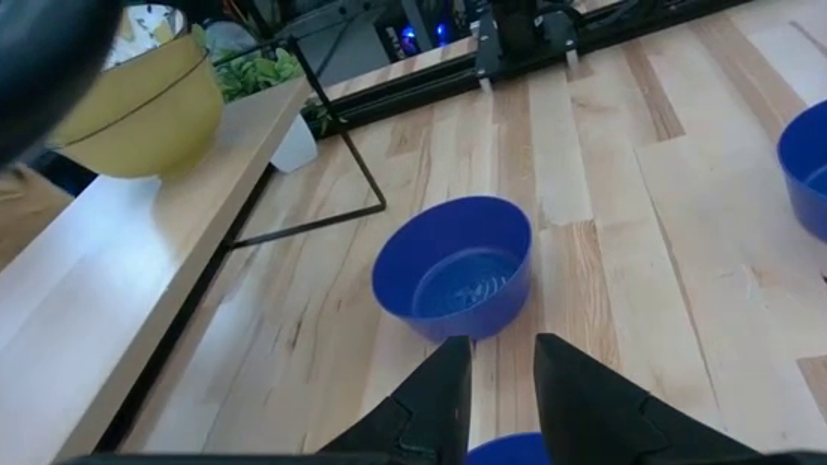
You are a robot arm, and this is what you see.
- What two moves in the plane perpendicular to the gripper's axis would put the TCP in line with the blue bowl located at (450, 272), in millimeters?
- Move 21 mm to the left and 79 mm down.
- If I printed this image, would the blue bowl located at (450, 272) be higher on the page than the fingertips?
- Yes.
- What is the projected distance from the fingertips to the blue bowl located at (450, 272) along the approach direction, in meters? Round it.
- About 0.28 m along the axis.
